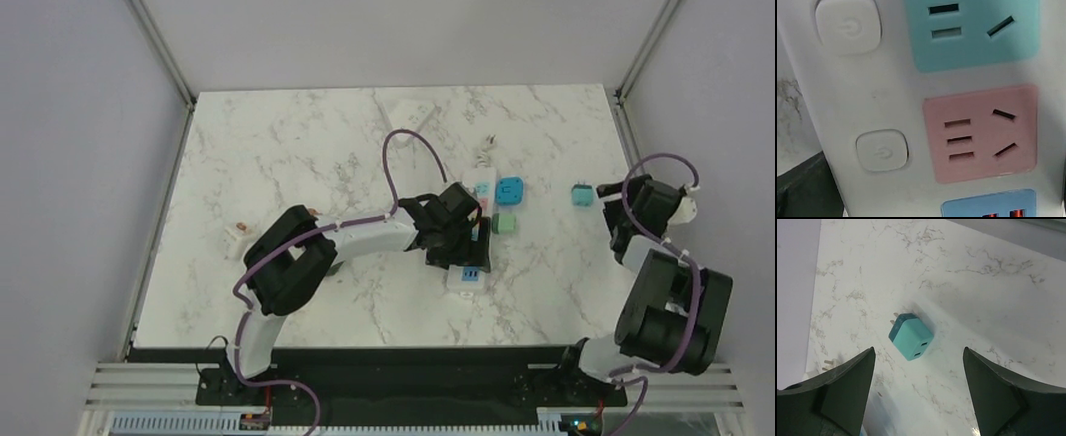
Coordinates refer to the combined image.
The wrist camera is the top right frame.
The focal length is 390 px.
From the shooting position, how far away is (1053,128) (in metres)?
0.12

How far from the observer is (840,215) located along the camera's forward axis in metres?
0.14

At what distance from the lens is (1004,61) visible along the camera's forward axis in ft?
0.34

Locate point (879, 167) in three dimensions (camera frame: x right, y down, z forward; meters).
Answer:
(-0.013, 0.018, 0.121)

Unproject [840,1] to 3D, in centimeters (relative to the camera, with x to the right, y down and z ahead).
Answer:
(-1.9, -2.5, 9.3)

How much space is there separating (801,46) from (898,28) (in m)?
0.03

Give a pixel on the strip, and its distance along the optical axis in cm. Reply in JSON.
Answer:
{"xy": [873, 63], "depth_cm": 10.2}

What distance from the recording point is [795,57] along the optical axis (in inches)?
4.01

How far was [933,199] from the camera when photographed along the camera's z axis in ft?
0.43

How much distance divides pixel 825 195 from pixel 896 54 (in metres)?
0.05

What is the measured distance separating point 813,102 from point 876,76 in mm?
19

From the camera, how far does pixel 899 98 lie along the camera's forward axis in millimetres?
108

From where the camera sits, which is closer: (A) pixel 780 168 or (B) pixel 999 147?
(B) pixel 999 147

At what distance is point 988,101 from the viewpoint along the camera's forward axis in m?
0.11

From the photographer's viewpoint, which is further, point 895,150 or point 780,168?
point 780,168

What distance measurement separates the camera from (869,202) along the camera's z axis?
0.13 metres

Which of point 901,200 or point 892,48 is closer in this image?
point 892,48

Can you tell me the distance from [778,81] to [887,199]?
54 millimetres
